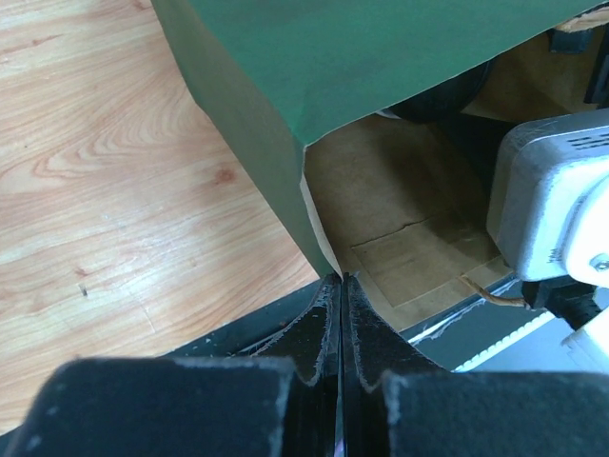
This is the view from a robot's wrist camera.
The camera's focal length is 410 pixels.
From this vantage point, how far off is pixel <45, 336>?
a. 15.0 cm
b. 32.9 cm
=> b.
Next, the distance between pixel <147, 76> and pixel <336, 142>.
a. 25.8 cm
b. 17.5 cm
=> b.
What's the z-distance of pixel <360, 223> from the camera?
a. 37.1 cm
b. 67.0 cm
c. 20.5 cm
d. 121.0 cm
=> c.
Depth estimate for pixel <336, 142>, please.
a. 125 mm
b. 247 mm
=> b.
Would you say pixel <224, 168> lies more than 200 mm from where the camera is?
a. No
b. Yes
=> b.
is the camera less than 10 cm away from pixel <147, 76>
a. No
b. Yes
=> a.
